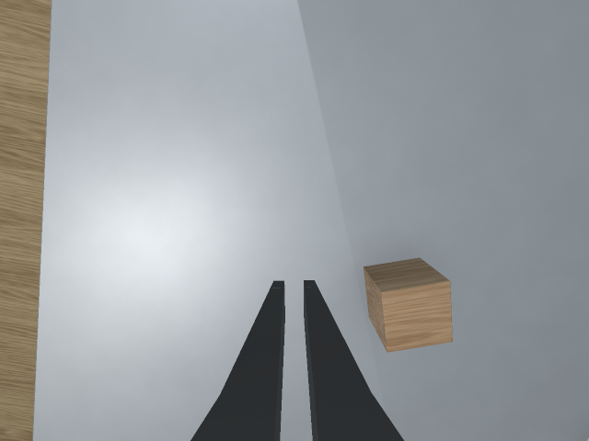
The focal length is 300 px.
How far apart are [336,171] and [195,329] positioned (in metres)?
0.172

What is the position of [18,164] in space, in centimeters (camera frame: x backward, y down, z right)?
(-93.9, -17.3, -85.5)

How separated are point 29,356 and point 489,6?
1535 mm

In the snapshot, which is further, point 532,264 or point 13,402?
point 13,402

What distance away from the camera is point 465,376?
0.896 feet

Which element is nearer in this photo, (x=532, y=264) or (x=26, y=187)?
(x=532, y=264)

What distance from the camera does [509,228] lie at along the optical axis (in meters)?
0.243

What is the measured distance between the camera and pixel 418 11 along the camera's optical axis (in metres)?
0.205

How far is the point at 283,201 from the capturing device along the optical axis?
9.07 inches

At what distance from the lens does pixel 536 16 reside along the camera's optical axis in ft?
0.685

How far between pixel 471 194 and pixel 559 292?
4.81 inches

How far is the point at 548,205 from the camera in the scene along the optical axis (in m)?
0.240

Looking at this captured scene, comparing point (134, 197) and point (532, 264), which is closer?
point (134, 197)

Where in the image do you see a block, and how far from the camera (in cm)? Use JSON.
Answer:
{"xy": [409, 304], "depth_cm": 20.3}

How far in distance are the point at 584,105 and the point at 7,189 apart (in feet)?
4.383

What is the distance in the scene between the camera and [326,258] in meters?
0.242

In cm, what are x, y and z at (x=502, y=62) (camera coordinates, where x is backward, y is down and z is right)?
(-21.5, -11.2, 14.8)

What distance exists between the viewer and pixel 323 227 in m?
0.236
